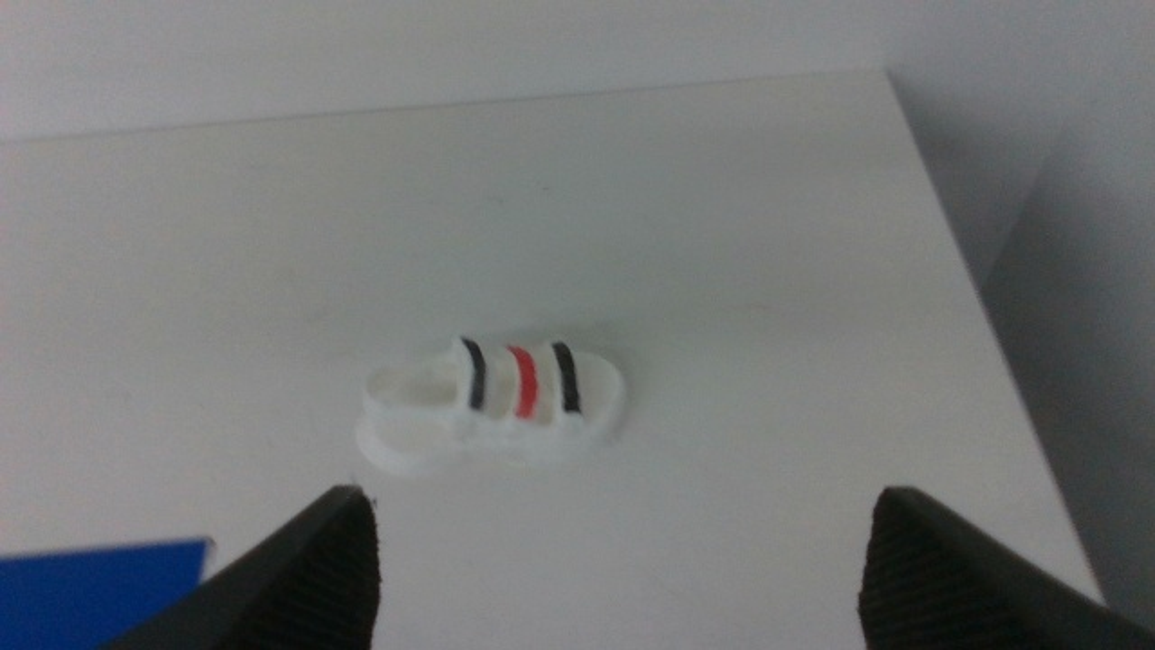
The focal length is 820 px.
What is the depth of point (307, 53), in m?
0.535
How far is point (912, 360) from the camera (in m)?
0.436
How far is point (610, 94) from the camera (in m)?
0.581
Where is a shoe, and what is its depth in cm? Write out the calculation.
Location: (491, 407)
Edges: (362, 413), (625, 387)
Size in the image = √((625 − 362)² + (413 − 387)²) = 264 px
Actual size ≈ 13.7 cm
Distance from the camera = focal length × actual size ÷ size in the image = 820 × 13.7 ÷ 264 = 42.6 cm
